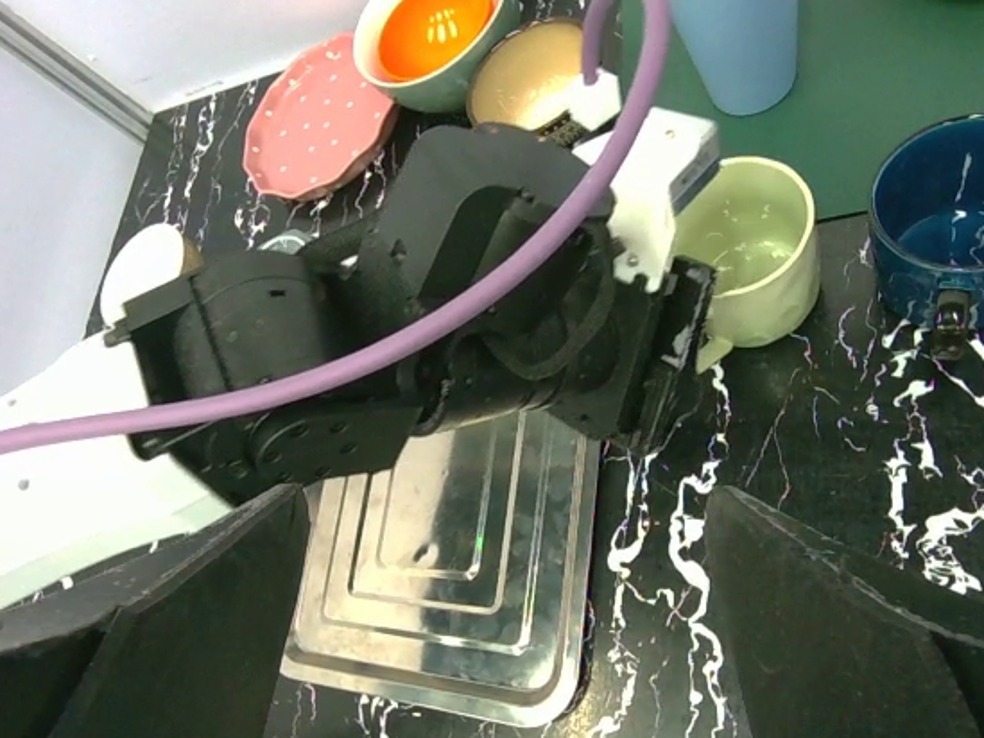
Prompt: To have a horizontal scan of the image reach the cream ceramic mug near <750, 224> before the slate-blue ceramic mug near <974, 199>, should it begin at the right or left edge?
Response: Left

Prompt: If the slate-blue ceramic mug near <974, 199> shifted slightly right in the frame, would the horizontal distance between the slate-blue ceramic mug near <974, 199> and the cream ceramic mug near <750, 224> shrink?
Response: No

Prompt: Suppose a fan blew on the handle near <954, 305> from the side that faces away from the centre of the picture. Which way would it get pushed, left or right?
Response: Left

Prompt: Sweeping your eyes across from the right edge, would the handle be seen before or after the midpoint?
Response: Before

